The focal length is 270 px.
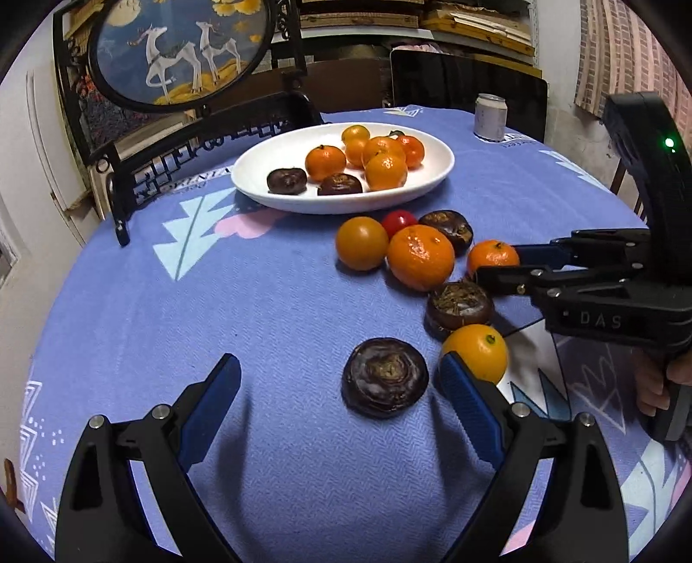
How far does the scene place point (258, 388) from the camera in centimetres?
13.5

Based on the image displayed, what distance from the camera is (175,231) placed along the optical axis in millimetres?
253

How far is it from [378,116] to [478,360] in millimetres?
568

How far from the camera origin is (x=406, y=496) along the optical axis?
91mm

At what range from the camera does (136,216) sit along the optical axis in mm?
301

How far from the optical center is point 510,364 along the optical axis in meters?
0.131

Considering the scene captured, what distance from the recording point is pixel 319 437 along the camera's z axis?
0.379ft

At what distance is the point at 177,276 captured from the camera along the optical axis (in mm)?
204

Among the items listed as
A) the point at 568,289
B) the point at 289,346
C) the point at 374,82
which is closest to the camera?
the point at 568,289

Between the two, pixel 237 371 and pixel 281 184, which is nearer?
pixel 237 371

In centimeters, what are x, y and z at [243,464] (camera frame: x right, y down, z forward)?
(-5.0, 9.2, 10.5)

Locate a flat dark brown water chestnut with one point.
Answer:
(385, 377)

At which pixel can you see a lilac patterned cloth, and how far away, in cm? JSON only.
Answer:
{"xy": [267, 303], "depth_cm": 17.6}

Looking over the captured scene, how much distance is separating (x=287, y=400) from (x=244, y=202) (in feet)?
0.755

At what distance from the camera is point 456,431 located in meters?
0.110

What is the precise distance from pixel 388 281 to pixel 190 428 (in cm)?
14.9

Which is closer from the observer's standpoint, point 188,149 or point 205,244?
point 205,244

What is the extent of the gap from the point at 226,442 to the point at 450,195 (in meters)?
0.291

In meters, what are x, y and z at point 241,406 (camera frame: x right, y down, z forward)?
(-0.055, 0.068, 0.127)
